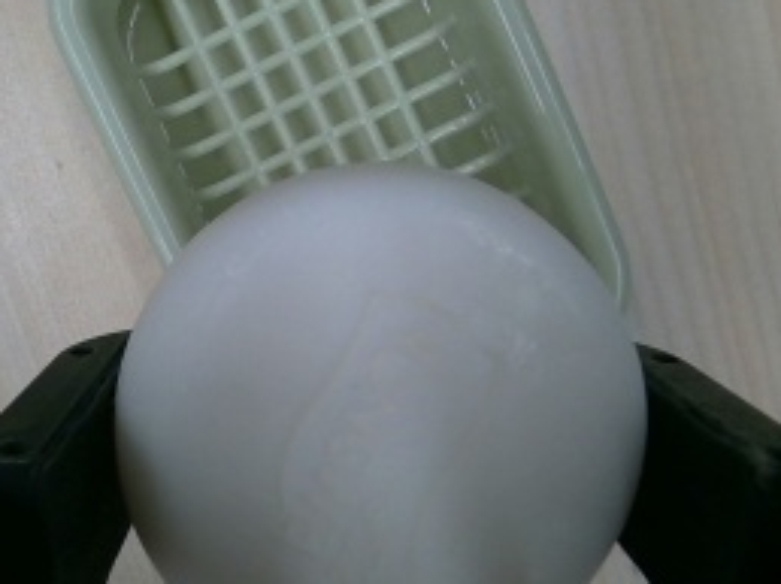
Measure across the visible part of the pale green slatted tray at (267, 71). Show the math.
Physical size ≈ 9.3 cm
Edges: (104, 131), (576, 131)
Size in pixels = 576 − 104 = 472 px
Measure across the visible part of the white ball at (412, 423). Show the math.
Physical size ≈ 6.0 cm
Edges: (119, 423), (643, 423)
Size in pixels = 643 − 119 = 524 px
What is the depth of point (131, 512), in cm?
8.0
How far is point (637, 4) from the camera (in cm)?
15.6
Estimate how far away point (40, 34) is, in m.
0.159
